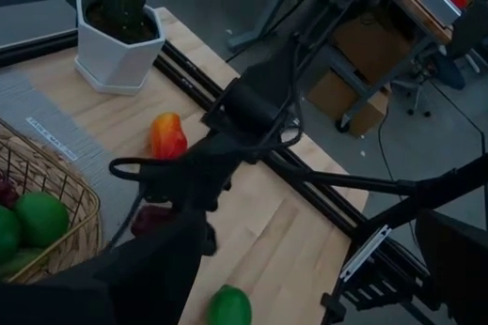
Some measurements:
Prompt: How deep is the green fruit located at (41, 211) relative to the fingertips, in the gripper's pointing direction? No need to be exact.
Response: 22 cm.

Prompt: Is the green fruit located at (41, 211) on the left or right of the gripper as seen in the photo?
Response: Left.

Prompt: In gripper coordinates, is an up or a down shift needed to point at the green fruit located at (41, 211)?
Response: Down.

